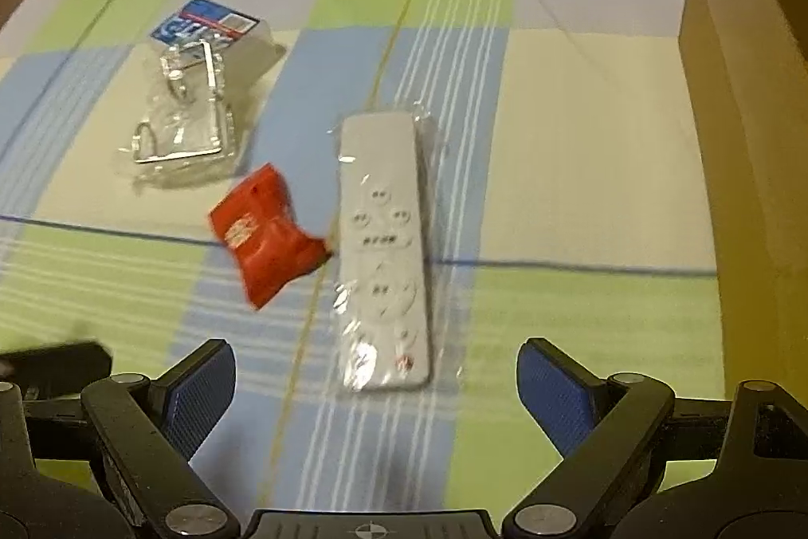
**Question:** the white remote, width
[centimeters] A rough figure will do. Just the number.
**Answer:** 4

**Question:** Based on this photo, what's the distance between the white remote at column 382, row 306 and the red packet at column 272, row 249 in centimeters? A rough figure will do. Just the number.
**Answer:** 6

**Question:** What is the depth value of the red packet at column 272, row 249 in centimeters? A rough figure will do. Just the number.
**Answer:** 29

